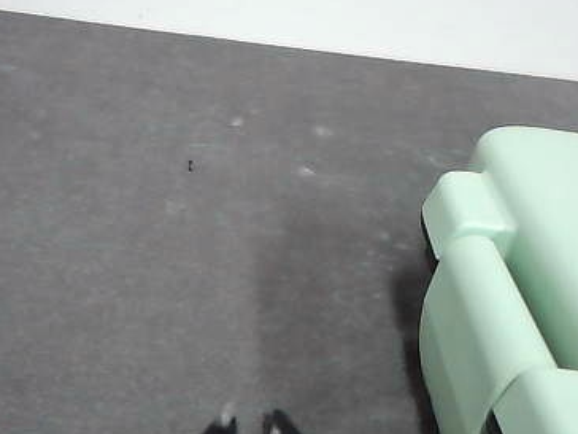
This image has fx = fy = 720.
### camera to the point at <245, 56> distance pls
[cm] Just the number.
66.7

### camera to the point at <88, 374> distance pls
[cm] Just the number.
28.9

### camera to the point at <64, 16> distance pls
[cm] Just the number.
68.6

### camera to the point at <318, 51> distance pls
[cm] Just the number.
70.9

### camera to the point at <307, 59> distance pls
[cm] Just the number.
68.0

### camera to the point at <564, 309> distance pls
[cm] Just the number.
23.5

